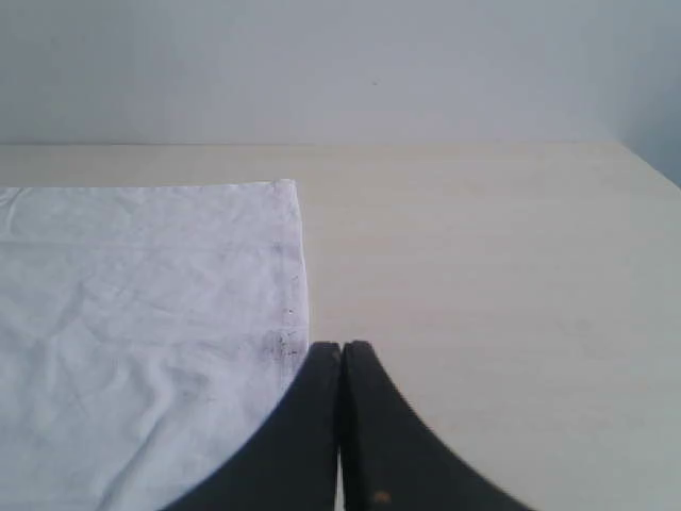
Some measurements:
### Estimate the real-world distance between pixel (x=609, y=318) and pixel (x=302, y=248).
24.7 centimeters

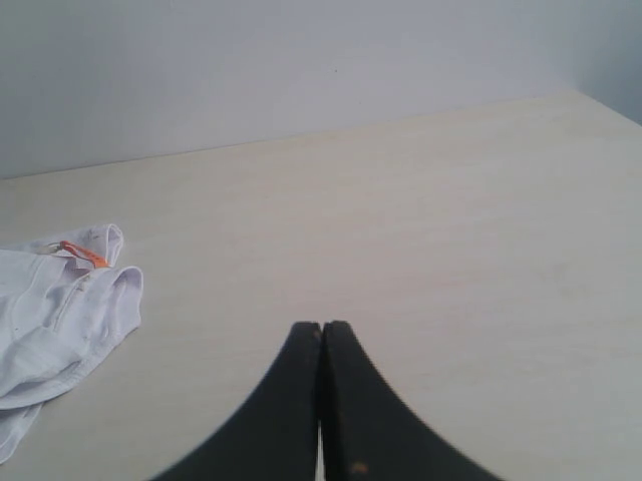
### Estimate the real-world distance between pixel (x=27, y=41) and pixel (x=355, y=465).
61.1 centimeters

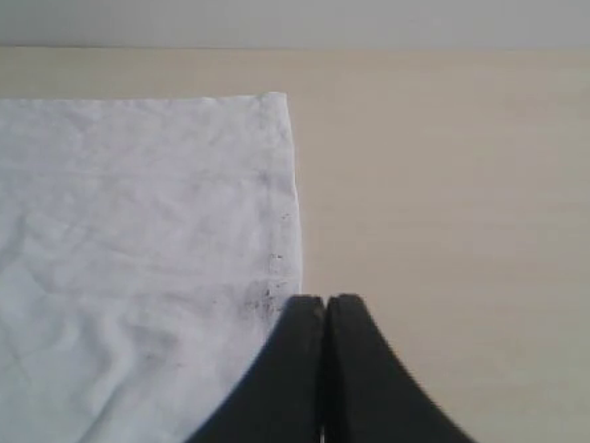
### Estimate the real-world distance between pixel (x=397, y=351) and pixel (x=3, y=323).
20.7 centimeters

